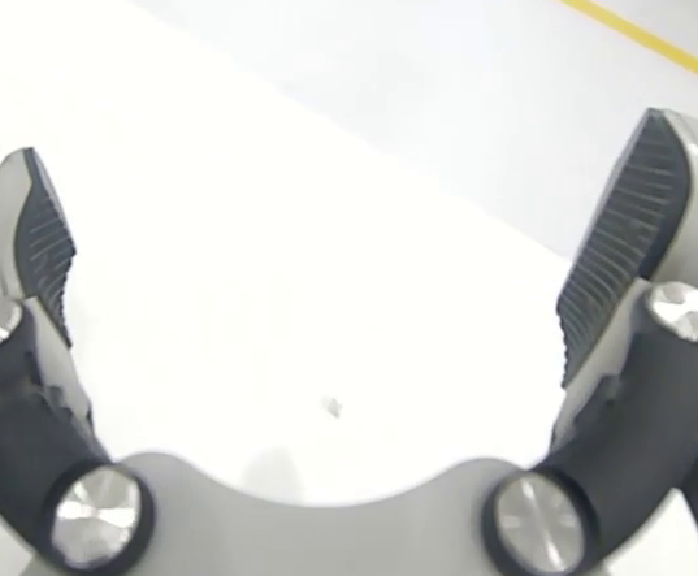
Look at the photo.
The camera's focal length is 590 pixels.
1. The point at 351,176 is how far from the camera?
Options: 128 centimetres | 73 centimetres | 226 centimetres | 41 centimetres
41 centimetres
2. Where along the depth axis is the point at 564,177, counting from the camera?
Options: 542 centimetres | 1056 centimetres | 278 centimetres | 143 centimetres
143 centimetres
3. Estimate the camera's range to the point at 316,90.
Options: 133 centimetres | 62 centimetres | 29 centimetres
133 centimetres
